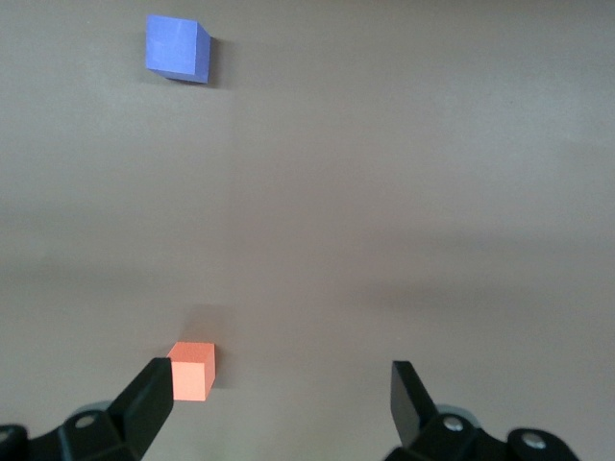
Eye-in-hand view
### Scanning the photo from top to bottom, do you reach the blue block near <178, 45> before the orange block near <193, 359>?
yes

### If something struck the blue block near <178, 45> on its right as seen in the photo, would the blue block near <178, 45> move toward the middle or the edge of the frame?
the edge

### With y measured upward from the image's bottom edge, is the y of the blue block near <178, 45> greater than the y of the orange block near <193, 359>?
yes

